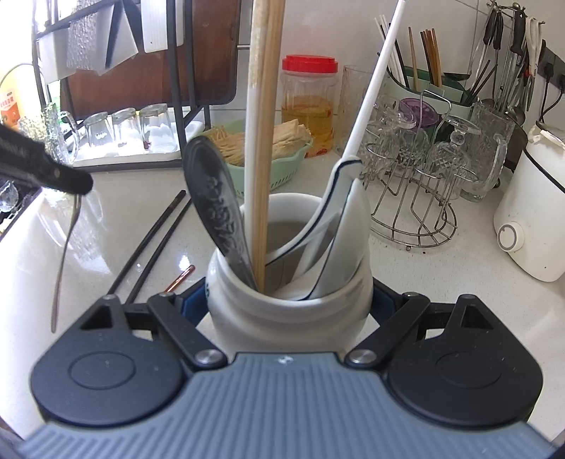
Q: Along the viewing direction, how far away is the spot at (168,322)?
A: 6.7 cm
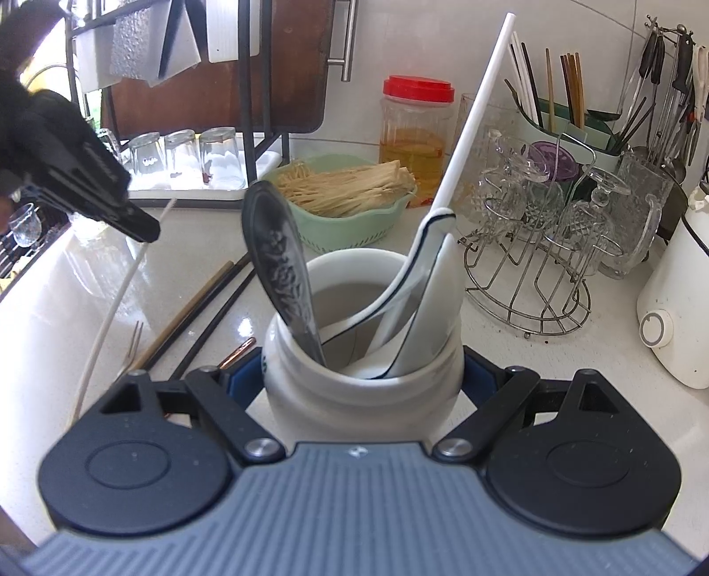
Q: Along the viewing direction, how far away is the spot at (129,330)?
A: 24.3 cm
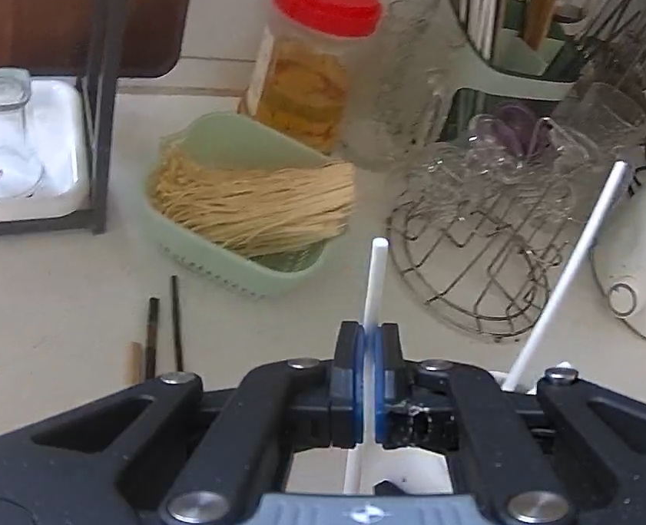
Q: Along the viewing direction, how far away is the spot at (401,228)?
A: 52.9 cm
